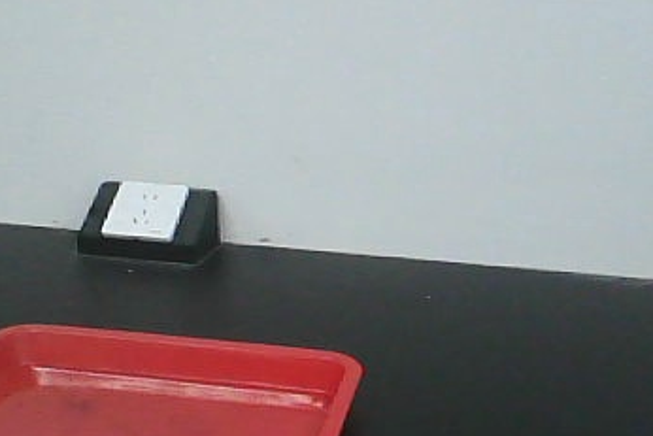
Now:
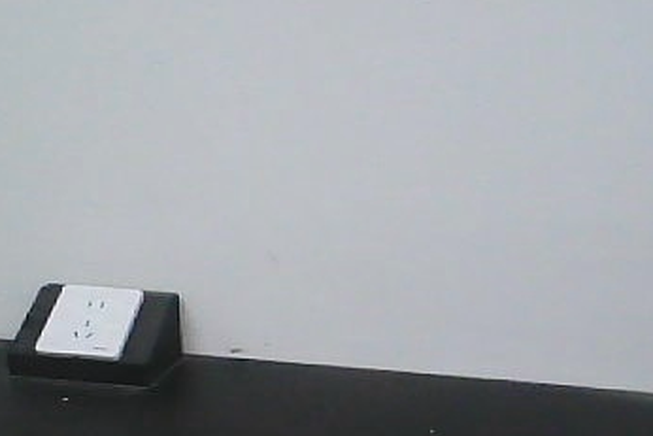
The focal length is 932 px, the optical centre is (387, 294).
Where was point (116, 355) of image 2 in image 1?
[169, 237]
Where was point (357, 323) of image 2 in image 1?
[367, 217]
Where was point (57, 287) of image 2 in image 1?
[115, 184]
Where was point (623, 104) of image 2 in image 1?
[589, 33]
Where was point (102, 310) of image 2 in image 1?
[155, 201]
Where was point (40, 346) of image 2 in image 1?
[106, 229]
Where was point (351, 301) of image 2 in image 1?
[363, 197]
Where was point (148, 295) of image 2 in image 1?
[192, 191]
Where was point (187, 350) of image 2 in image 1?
[224, 239]
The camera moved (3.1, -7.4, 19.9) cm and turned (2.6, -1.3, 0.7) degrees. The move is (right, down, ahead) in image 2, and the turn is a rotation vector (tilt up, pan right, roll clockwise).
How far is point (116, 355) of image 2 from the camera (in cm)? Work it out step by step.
Same point in image 1: (169, 237)
Lens distortion: small
Corrected for the turn = (169, 237) rotated by (-2.6, 1.3, -0.7) degrees = (191, 282)
Shift in x = 191 - 116 = 75 px
Pixels from centre = 191 - 387 = -196 px
Depth = (focal length × move right - pixels from centre × move ahead) / shift = (932 × 3.1 - (-196) × 19.9) / 75 = (2889.2 - (-3900.4)) / 75 = 6789.6 / 75 = 90.5 cm
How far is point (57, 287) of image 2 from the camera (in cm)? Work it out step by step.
Same point in image 1: (115, 184)
Lens distortion: small
Corrected for the turn = (115, 184) rotated by (-2.6, 1.3, -0.7) degrees = (138, 230)
Shift in x = 138 - 57 = 81 px
Pixels from centre = 138 - 387 = -249 px
Depth = (focal length × move right - pixels from centre × move ahead) / shift = (932 × 3.1 - (-249) × 19.9) / 81 = (2889.2 - (-4955.1)) / 81 = 7844.3 / 81 = 96.8 cm
